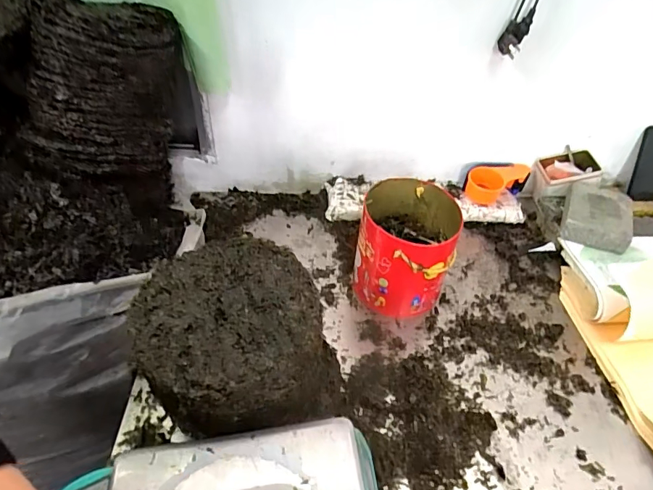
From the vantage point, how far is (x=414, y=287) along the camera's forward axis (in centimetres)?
70.8

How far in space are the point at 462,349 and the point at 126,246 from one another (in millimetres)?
563

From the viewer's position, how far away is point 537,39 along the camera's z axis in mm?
790

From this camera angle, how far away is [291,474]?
430 millimetres

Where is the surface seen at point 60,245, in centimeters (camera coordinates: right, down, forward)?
(-37.9, 0.1, 65.6)

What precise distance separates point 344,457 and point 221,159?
2.587 feet

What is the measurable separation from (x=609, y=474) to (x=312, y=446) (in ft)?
1.47

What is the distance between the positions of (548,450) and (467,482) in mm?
137

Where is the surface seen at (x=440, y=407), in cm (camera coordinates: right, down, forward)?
(17.2, 24.4, 65.3)

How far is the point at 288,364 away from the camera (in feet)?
1.48

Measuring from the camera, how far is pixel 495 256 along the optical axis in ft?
2.94

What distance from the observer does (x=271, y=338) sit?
0.47 metres

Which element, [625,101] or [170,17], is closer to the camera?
[170,17]

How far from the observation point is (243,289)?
0.52 m

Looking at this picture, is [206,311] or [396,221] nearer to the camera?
[206,311]

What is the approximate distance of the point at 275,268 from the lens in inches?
21.21

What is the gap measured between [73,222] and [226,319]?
345mm

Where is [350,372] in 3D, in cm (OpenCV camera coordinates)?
(3.9, 20.3, 70.1)

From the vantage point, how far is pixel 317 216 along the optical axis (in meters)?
0.95

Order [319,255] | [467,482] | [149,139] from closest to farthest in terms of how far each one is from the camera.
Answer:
[467,482] < [149,139] < [319,255]

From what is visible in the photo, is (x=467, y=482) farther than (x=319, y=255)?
No

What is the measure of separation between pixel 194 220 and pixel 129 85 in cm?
24.4

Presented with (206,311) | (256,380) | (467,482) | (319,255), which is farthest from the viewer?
(319,255)
